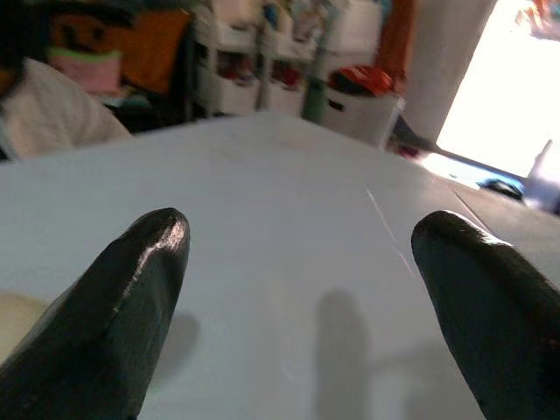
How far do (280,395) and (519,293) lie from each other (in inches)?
5.57

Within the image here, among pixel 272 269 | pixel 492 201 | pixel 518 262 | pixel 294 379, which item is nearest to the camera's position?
pixel 518 262

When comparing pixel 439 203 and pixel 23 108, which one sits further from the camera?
pixel 23 108

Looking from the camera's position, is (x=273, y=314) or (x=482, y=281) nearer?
(x=482, y=281)

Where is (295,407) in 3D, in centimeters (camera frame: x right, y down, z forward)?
(0.8, 9.7, 17.0)

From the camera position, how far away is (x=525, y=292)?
6.3 cm

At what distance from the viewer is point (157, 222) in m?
0.088

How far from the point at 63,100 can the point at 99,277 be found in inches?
38.66

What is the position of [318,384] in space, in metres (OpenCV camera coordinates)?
(0.021, 0.092, 0.182)

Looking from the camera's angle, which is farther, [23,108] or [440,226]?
[23,108]

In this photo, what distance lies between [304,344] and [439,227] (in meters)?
0.135

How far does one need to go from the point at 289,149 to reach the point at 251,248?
0.701 ft

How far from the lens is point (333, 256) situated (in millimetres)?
274

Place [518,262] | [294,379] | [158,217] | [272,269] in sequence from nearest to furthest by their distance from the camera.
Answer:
[518,262] → [158,217] → [294,379] → [272,269]

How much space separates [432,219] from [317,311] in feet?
0.471

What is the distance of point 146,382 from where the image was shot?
0.241 feet

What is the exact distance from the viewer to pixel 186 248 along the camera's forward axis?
9.9cm

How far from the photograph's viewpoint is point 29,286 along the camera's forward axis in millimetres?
205

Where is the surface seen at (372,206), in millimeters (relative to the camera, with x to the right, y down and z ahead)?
(94, 0, 355)

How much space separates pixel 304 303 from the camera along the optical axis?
22.8 cm

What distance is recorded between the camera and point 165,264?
8.2cm

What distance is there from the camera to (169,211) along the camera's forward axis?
96 mm

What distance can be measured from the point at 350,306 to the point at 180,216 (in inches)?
6.50
